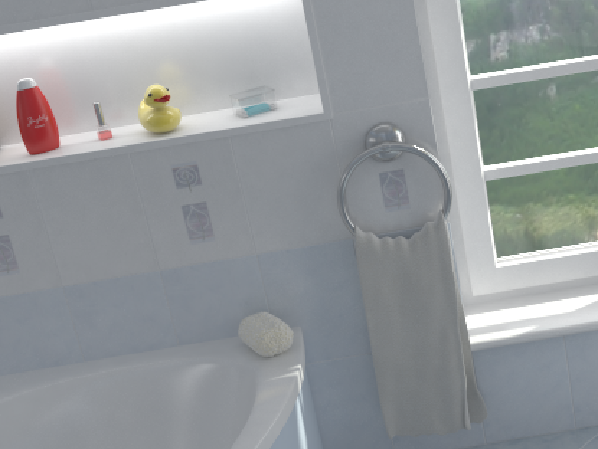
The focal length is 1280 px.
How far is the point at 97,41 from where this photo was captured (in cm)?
335

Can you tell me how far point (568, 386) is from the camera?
3422 mm

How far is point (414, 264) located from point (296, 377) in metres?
0.43

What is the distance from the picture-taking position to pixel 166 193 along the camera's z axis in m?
3.28

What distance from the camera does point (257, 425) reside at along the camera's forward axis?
2916mm

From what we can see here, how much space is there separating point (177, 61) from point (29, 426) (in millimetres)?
1007

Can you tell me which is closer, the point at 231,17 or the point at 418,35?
the point at 418,35

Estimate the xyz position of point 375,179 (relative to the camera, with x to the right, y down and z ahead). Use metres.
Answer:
(0.19, -0.11, 3.24)

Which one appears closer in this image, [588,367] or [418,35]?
[418,35]

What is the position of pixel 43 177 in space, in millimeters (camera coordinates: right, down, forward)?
(-629, -115, 3274)

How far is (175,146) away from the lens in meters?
3.23

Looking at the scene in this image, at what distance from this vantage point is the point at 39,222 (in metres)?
3.32

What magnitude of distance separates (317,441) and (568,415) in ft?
2.31

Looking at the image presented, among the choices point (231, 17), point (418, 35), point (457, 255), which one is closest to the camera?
point (418, 35)

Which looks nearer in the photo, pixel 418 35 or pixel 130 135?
pixel 418 35

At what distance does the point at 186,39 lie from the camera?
10.9 feet

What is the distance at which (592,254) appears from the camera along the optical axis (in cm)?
349

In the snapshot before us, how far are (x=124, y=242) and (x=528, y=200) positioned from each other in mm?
1080

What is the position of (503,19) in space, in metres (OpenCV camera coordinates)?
(0.53, -0.53, 3.29)

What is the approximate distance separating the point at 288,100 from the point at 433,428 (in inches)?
37.4

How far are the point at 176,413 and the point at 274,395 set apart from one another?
0.41 meters

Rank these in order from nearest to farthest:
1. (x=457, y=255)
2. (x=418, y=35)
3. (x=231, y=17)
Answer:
(x=418, y=35) → (x=231, y=17) → (x=457, y=255)

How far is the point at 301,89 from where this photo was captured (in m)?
3.37
